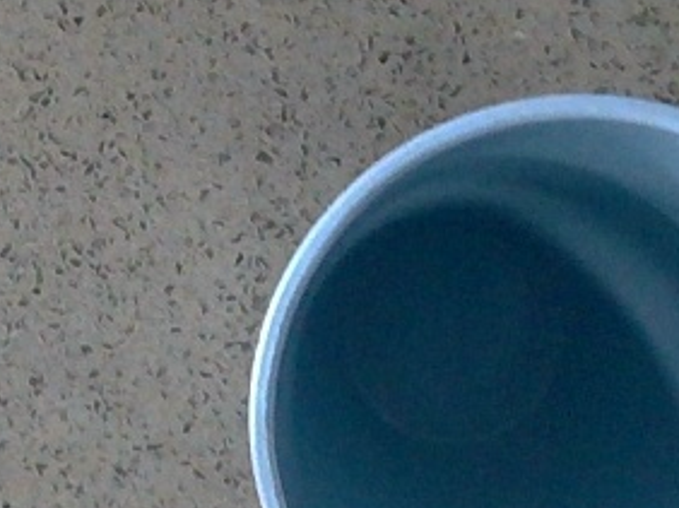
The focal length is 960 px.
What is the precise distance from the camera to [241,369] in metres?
0.22

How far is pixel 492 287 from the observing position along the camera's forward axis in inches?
8.61

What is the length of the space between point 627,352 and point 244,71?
0.335 feet

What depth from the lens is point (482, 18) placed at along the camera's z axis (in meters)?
0.22

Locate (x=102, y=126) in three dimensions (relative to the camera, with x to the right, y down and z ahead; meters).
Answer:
(-0.055, -0.029, 0.218)

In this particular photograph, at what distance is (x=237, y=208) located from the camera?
0.22 meters

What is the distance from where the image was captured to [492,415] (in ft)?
0.71

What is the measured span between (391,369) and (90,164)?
8.3cm

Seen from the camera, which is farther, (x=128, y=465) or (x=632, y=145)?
(x=128, y=465)

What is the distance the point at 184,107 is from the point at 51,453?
0.09m

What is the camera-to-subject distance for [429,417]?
0.22m

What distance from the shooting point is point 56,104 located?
21.7cm

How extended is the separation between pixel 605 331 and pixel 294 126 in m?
0.08

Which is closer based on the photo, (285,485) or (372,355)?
(285,485)

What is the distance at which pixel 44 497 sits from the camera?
0.21m

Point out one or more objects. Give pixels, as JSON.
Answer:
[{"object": "cup", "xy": [581, 415]}]

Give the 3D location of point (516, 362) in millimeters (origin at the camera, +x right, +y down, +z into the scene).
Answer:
(39, 24, 219)
